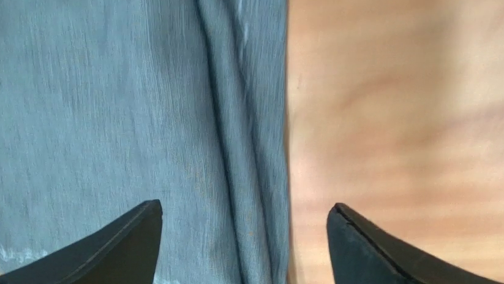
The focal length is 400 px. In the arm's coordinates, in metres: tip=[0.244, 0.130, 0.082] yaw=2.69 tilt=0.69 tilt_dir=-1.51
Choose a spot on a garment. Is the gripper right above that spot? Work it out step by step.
Garment: at (100, 49)
Going straight down, the gripper lands at: (293, 162)
Gap right in the picture ≈ -0.122 m
Gap up in the picture ≈ 0.059 m
Picture right, in the arm's axes = (cos(yaw), sin(yaw)) = (cos(2.69), sin(2.69)) = (-0.900, 0.436)
Picture up, in the arm's axes = (-sin(yaw), cos(yaw)) = (-0.436, -0.900)
Move = gap right × picture right + gap up × picture up = -0.122 × (-0.900, 0.436) + 0.059 × (-0.436, -0.900) = (0.084, -0.106) m
Goal = tip + move = (0.244, 0.130) + (0.084, -0.106) = (0.328, 0.024) m
Length of the move = √(0.084² + (-0.106)²) = 0.135 m
Lined up (within 0.02 m)? 0.135 ≥ 0.02, so no
